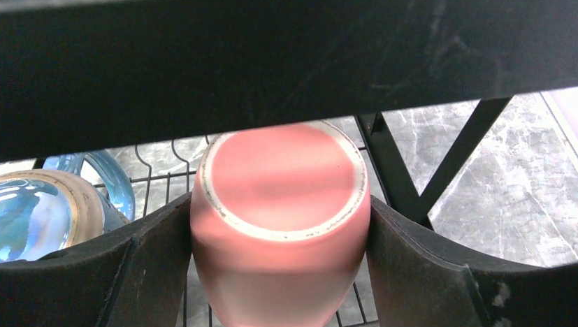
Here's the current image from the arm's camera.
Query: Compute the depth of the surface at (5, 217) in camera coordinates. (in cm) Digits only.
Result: 13.0
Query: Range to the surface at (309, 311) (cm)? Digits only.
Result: 11.5
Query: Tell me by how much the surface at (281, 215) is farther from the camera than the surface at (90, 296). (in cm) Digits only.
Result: 3.1
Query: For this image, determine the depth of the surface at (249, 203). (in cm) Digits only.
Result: 10.1
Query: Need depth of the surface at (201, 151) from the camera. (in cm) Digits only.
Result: 32.4
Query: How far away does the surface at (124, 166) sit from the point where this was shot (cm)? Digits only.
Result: 31.1
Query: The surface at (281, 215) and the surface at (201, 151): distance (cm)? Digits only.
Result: 24.4
